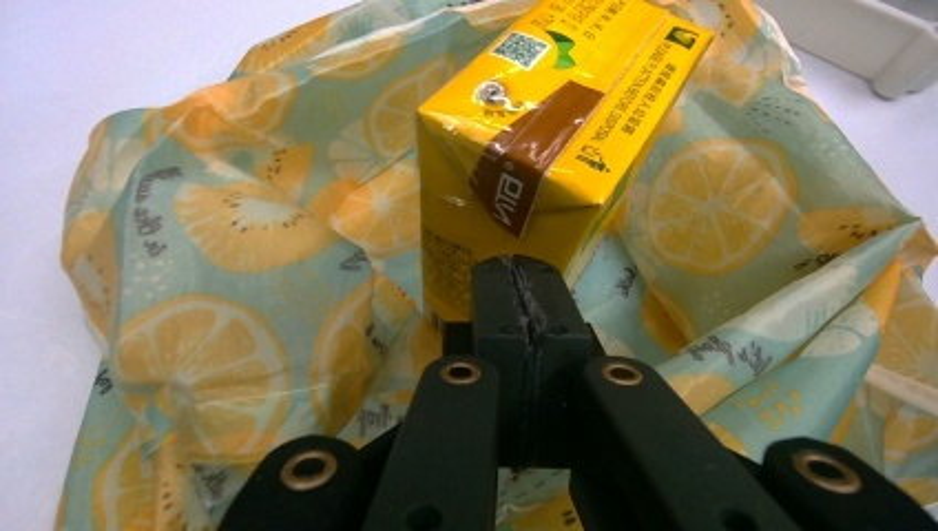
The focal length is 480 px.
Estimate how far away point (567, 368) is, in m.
0.078
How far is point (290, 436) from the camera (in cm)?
11.9
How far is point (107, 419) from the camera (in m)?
0.154
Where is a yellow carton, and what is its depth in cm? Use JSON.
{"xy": [536, 127], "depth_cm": 9.2}
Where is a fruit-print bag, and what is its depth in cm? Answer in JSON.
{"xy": [242, 242], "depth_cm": 13.0}
